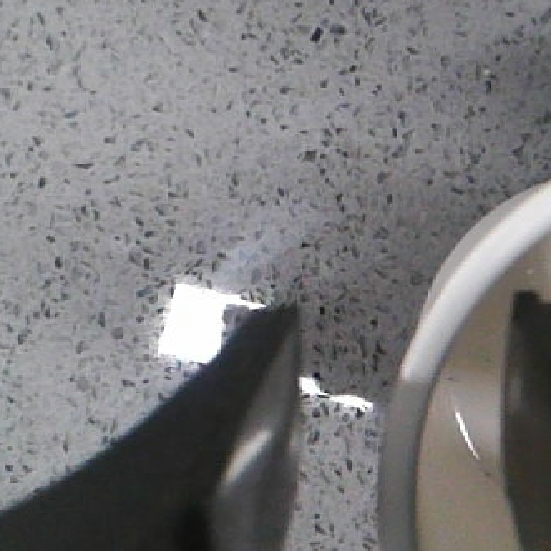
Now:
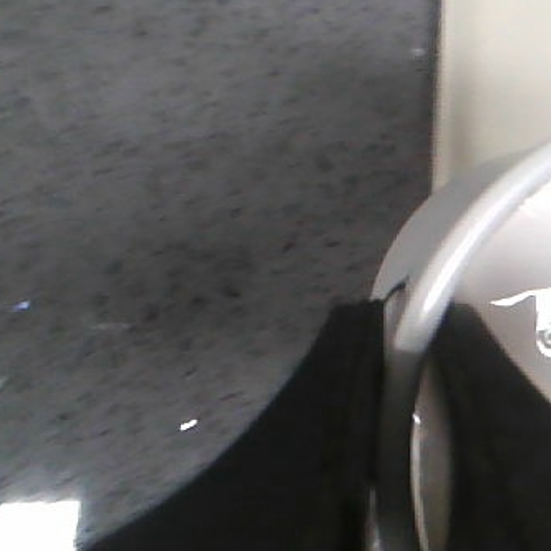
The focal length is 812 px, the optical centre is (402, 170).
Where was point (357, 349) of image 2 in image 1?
on the gripper
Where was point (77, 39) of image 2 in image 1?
out of view
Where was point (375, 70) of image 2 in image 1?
out of view
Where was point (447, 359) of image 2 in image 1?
on the gripper
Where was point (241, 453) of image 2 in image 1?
on the gripper
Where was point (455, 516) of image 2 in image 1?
on the gripper
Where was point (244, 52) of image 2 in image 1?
out of view
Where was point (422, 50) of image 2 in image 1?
out of view
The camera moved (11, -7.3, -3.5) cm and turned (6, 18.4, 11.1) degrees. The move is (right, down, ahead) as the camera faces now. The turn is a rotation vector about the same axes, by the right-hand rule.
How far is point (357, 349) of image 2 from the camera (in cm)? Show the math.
Same point in image 1: it moves with the camera, so can't triangulate
Depth ≈ 10.4 cm
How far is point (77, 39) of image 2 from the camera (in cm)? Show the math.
Same point in image 1: out of view, so can't triangulate
Depth ≈ 25.5 cm
